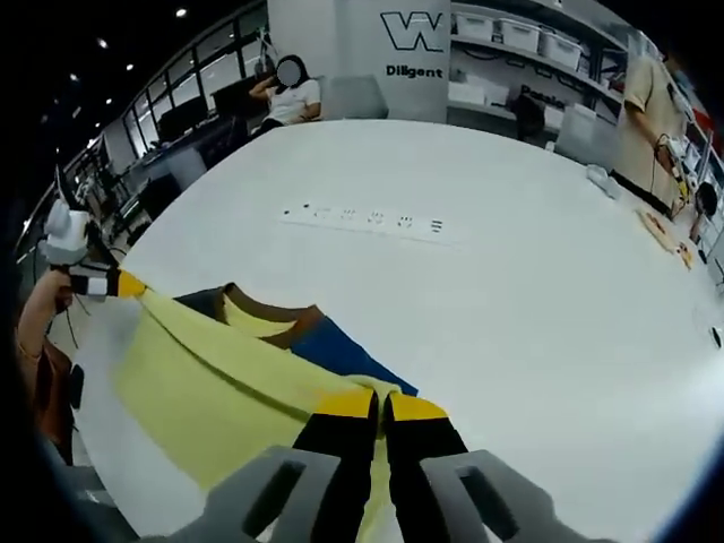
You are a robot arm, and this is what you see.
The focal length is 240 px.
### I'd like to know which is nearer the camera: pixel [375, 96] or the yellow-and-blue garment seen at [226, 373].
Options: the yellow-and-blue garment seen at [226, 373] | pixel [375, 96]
the yellow-and-blue garment seen at [226, 373]

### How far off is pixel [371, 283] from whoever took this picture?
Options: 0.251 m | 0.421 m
0.251 m

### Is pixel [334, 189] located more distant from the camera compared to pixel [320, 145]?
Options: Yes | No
No

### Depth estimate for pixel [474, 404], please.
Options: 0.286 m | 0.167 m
0.167 m

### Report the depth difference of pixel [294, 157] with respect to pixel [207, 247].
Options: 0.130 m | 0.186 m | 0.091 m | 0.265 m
0.186 m

